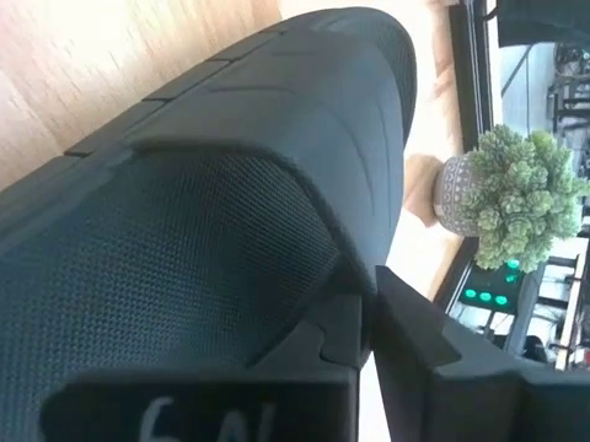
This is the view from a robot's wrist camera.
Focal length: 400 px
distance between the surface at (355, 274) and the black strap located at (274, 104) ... 4.7 centimetres.
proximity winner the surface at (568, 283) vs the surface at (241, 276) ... The surface at (241, 276).
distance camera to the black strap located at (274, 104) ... 10.1 centimetres.
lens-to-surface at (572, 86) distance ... 378.7 centimetres.
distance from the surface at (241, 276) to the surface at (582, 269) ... 405.7 centimetres.
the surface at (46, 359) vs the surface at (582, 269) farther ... The surface at (582, 269).
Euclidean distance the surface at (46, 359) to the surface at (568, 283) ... 394.5 centimetres.
